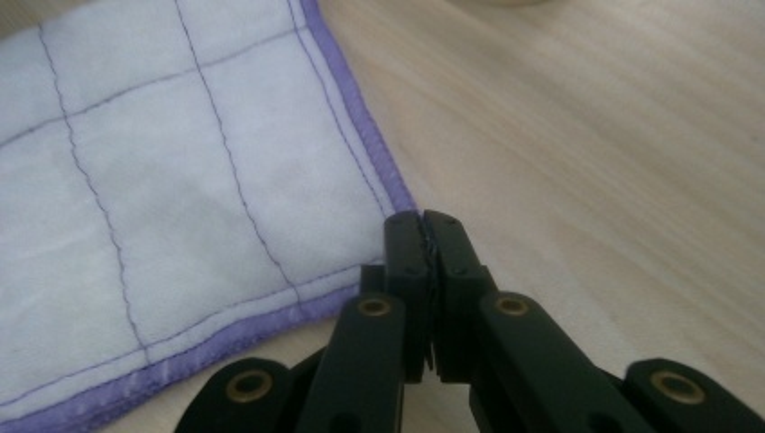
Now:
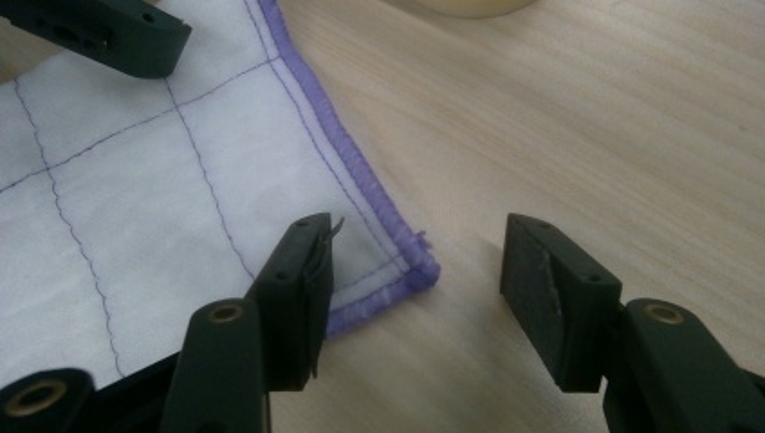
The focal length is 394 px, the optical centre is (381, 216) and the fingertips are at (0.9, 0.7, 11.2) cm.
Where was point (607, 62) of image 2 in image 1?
[628, 61]
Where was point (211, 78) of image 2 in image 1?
[236, 42]
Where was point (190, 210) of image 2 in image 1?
[207, 173]
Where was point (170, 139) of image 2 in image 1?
[191, 101]
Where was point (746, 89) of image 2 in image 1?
[761, 100]
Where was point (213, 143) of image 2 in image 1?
[235, 110]
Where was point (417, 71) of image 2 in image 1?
[442, 54]
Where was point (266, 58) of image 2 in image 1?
[293, 26]
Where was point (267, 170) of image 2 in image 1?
[288, 143]
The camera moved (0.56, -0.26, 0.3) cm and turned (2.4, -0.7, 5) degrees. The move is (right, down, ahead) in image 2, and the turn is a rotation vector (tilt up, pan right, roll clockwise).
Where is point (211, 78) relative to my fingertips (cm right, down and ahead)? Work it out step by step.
Same point in image 1: (236, 42)
Lens distortion: small
Without the rotation = (236, 42) rotated by (-2.4, 0.7, -5) degrees = (230, 75)
Shift in x = 230 - 211 = 19 px
Pixels from centre = 230 - 381 = -151 px
Depth = (focal length * move right - pixels from centre * move ahead) / shift = (394 * 0.56 - (-151) * 0.3) / 19 = (220.64 - (-45.3)) / 19 = 265.94 / 19 = 14.0 cm
Right of the camera = (x - centre x) * depth / focal length = (211 - 381) * 14.0 / 394 = -6.0 cm
Down from the camera = (y - centre y) * depth / focal length = (78 - 216) * 14.0 / 394 = -4.9 cm
Offset = (right, down, depth) - fingertips = (-6.0, -4.9, 14.0) - (0.9, 0.7, 11.2) = (-6.9, -5.6, 2.8) cm
Between the fingers? no
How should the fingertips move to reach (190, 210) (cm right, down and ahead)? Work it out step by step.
Same point in image 1: (207, 173)
Lens distortion: small
Without the rotation = (207, 173) rotated by (-2.4, 0.7, -5) degrees = (211, 205)
Shift in x = 211 - 190 = 21 px
Pixels from centre = 211 - 381 = -170 px
Depth = (focal length * move right - pixels from centre * move ahead) / shift = (394 * 0.56 - (-170) * 0.3) / 21 = (220.64 - (-51)) / 21 = 271.64 / 21 = 12.9 cm
Right of the camera = (x - centre x) * depth / focal length = (190 - 381) * 12.9 / 394 = -6.3 cm
Down from the camera = (y - centre y) * depth / focal length = (210 - 216) * 12.9 / 394 = -0.2 cm
Offset = (right, down, depth) - fingertips = (-6.3, -0.2, 12.9) - (0.9, 0.7, 11.2) = (-7.2, -0.9, 1.7) cm
Between the fingers? no
